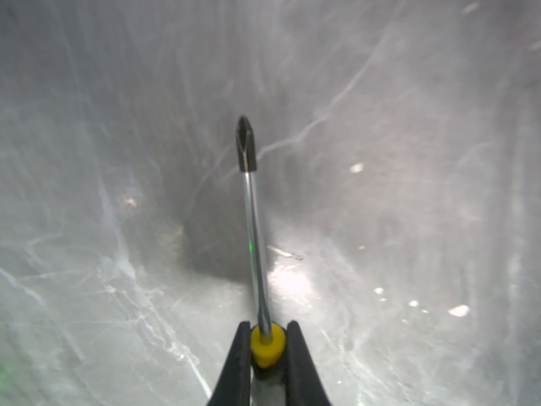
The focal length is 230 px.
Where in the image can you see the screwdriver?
(256, 239)

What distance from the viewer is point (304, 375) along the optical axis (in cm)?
5.7

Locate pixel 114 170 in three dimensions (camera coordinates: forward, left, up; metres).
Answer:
(0.092, 0.062, 0.012)

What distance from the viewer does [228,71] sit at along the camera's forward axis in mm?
86

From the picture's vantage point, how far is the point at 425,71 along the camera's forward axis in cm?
9.5

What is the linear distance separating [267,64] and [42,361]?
0.544ft

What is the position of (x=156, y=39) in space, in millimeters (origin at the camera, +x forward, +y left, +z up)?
(81, 40, 54)

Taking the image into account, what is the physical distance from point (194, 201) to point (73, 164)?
0.05 meters

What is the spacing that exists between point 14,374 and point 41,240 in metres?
0.07

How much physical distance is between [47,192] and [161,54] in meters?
0.07

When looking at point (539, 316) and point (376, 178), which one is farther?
point (539, 316)

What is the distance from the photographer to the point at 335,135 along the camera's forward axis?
97 millimetres

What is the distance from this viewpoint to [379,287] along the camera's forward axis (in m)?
0.12

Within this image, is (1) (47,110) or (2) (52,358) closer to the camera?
(1) (47,110)

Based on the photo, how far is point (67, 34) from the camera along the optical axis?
0.256ft

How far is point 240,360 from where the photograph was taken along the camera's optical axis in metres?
0.06

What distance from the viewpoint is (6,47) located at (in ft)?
0.25

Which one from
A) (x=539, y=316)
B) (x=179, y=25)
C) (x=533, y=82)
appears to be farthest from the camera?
(x=539, y=316)
